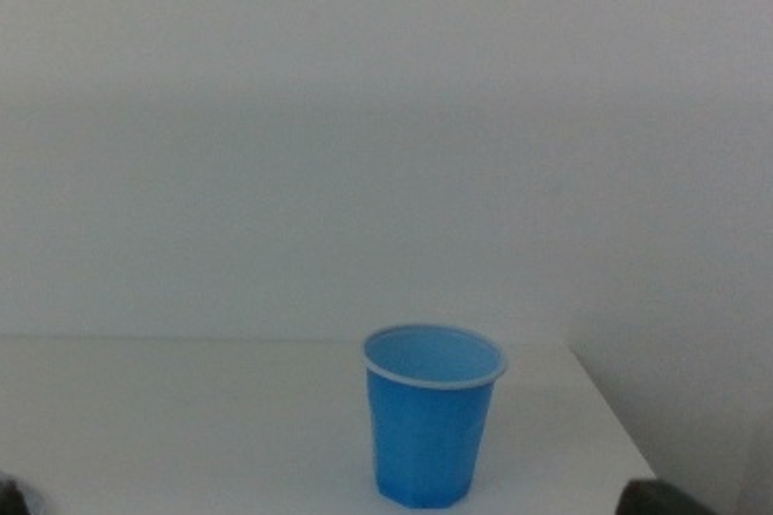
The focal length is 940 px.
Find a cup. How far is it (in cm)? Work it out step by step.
Location: (436, 363)
Edge pixels: (434, 326), (434, 507)
Apparent size = 507 - 326 = 181 px
Physical size: about 9.3 cm
Distance from the camera = focal length * physical size / apparent size = 940 * 9.3 / 181 = 48.3 cm
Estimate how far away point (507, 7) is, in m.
0.582
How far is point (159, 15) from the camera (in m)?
0.582
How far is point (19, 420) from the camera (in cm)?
55.8
